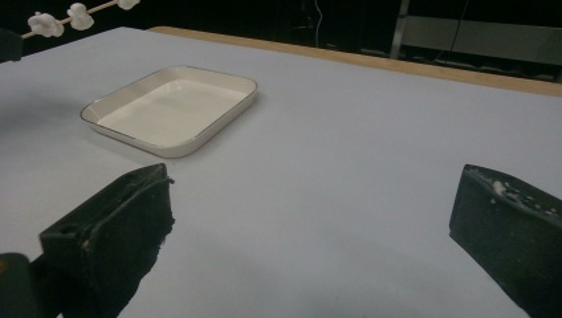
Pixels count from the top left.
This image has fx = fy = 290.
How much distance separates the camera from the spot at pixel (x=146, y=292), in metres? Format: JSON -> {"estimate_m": 0.168}
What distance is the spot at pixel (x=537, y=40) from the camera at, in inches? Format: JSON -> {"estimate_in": 49.8}
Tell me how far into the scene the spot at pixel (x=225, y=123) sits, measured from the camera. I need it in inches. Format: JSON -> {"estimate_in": 11.5}
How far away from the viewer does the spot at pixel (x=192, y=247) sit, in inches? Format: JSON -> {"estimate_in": 7.5}
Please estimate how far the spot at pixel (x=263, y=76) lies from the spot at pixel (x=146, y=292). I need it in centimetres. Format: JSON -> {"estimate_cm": 30.0}
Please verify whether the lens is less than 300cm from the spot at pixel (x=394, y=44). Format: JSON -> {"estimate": true}
